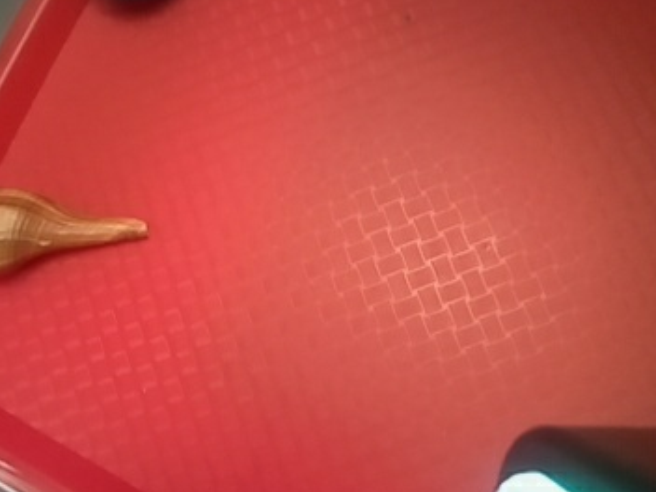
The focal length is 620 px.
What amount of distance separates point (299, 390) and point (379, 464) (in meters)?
0.04

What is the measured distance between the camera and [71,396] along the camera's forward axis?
0.22 meters

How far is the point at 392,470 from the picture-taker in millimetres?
216

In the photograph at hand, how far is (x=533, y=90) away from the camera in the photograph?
24.6 centimetres

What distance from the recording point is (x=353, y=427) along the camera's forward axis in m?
0.22

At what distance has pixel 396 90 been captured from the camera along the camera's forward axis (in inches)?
9.68

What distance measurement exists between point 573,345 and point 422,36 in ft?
0.42

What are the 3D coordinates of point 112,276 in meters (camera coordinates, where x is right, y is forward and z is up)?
(-0.083, 0.230, -0.012)

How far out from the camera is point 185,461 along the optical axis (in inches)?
8.49

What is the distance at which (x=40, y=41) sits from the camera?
0.799 feet

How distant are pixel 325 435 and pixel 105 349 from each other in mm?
88

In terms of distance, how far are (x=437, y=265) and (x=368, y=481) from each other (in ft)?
0.26

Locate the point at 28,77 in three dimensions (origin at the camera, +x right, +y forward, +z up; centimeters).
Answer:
(-12.4, 24.3, 7.2)

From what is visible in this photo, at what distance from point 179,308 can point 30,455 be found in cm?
7.7

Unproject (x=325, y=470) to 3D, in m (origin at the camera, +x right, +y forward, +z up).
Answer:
(0.000, 0.216, -0.079)

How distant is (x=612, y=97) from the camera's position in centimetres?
24.5

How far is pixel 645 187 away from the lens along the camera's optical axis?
0.780 feet

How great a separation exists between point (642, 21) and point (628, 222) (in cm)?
8.1
